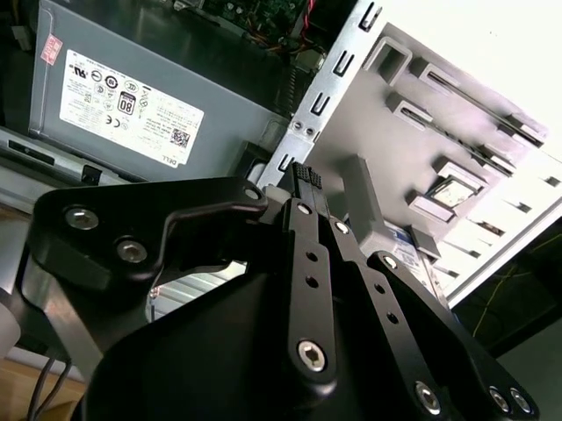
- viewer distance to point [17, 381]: 77.5 centimetres.
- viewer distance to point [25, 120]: 22.9 centimetres.
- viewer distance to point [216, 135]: 20.3 centimetres.
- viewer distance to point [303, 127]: 18.2 centimetres.
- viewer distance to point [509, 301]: 155.7 centimetres.
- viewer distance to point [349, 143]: 36.1 centimetres.
